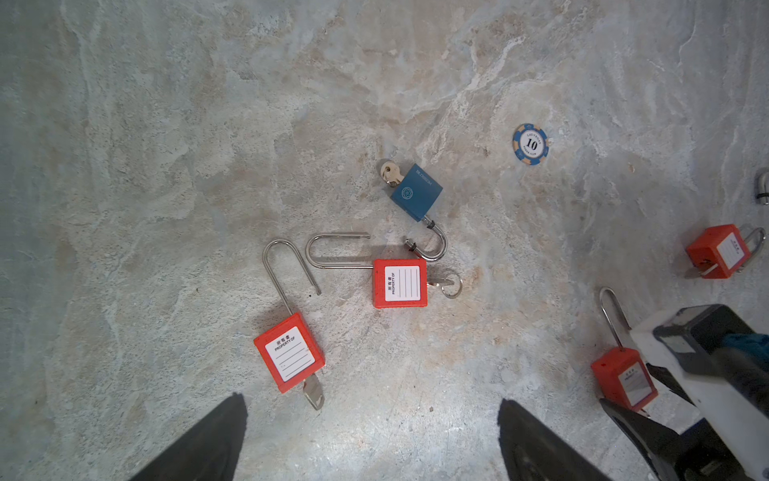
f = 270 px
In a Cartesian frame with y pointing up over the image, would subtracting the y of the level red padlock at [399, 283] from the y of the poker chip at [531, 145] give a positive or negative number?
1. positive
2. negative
1
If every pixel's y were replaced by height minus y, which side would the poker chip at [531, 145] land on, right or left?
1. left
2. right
2
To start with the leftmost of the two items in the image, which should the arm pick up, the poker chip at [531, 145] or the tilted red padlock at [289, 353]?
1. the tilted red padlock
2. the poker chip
1
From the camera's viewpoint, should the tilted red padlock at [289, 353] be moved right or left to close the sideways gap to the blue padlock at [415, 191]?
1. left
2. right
2
